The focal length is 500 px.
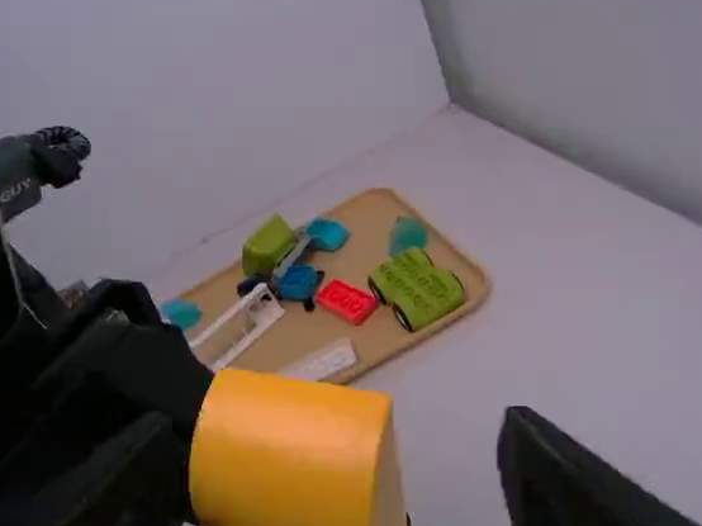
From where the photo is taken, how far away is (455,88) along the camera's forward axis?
78.3 cm

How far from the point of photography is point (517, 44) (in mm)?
573

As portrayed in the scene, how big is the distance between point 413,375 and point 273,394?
1.125 ft

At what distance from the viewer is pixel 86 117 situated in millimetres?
623

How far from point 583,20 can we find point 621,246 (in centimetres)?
21.1

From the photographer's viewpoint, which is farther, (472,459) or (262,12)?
(262,12)

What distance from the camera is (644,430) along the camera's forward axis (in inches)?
12.40

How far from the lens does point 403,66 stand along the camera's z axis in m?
0.719

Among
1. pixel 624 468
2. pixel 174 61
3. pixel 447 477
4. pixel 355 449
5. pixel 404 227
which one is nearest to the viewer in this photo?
pixel 355 449

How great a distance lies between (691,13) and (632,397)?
0.276 meters

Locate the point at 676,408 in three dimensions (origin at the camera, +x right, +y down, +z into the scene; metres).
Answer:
(0.205, 0.092, 0.318)

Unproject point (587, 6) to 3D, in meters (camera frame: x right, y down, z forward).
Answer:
(0.213, -0.231, 0.445)

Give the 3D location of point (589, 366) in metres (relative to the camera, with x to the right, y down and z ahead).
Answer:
(0.171, 0.074, 0.361)

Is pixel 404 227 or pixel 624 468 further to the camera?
pixel 404 227

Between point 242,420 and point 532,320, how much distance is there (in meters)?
0.370

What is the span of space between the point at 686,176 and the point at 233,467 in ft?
1.608

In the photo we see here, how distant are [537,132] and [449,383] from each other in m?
0.380

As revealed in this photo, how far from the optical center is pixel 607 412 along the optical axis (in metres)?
0.332

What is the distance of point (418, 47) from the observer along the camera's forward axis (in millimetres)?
712

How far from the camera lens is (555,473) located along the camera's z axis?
0.073 meters

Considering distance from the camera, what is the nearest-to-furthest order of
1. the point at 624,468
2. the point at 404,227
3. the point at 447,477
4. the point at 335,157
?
the point at 624,468
the point at 447,477
the point at 404,227
the point at 335,157

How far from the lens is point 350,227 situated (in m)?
0.615

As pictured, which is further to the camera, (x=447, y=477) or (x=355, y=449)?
(x=447, y=477)
